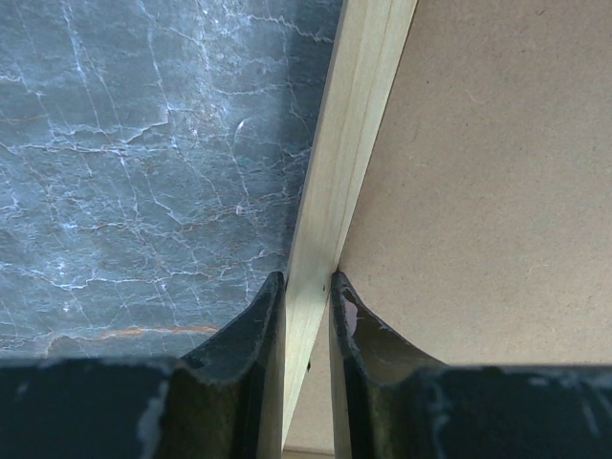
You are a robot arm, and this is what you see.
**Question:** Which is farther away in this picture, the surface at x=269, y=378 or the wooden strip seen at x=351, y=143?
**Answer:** the wooden strip seen at x=351, y=143

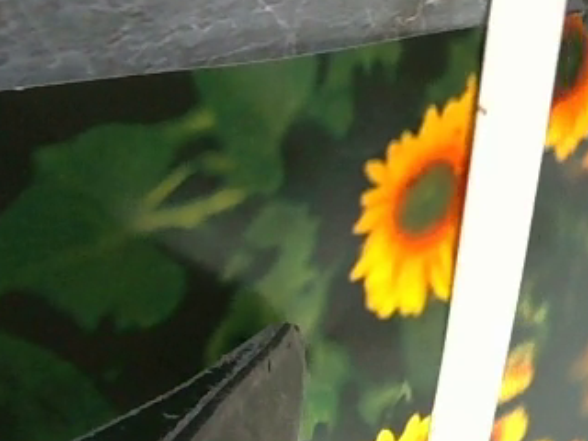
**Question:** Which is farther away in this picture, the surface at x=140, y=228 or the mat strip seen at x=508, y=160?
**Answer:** the mat strip seen at x=508, y=160

